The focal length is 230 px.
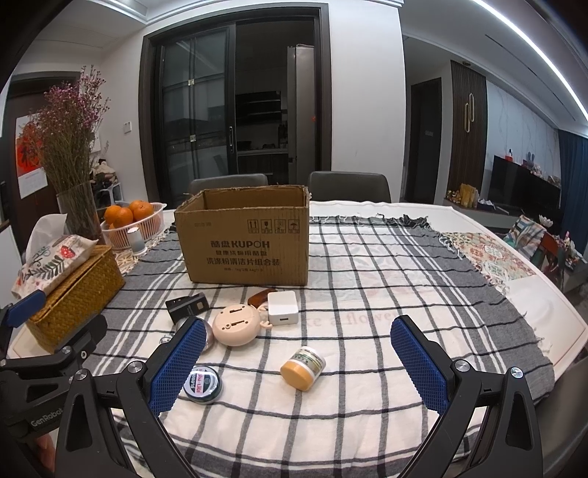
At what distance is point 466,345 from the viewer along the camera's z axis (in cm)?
25.8

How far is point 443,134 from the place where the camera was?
2.229m

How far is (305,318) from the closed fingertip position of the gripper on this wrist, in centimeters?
22.1

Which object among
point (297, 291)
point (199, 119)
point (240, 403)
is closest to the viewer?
point (240, 403)

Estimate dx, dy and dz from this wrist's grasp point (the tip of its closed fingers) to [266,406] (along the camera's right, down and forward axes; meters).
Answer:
(-0.036, 0.137, 0.083)

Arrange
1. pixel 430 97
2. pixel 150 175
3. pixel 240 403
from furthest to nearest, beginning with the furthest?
pixel 430 97
pixel 150 175
pixel 240 403

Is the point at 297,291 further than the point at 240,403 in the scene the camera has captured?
Yes

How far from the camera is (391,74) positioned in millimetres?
1217

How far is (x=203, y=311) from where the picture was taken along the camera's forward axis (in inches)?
13.70

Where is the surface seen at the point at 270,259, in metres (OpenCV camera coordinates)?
(-0.046, 0.011, 0.381)

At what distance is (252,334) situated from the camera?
0.921 ft

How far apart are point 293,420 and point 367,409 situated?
0.083 meters

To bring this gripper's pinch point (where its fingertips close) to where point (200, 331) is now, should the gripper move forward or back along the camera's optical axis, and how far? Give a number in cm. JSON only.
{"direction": "back", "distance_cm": 2.8}

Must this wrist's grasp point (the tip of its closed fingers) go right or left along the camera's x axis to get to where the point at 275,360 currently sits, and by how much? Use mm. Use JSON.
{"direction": "left", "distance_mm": 30}

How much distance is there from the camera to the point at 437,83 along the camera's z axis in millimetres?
1995

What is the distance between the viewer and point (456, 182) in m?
2.318

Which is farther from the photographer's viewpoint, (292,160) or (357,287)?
(292,160)

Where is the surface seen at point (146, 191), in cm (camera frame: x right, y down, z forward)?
(-132.9, -54.0, 161.6)

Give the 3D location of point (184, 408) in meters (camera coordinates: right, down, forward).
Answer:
(-0.133, 0.183, 0.197)

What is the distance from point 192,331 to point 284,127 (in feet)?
12.678

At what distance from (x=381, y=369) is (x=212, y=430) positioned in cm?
21.7

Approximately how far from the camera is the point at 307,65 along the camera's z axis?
138.0 cm

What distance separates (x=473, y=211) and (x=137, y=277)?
119.77 inches

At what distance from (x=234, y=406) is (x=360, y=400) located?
14.5 cm

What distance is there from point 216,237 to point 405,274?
0.375 metres

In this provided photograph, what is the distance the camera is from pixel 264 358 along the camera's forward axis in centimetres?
27.5

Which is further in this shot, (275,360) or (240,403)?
(275,360)
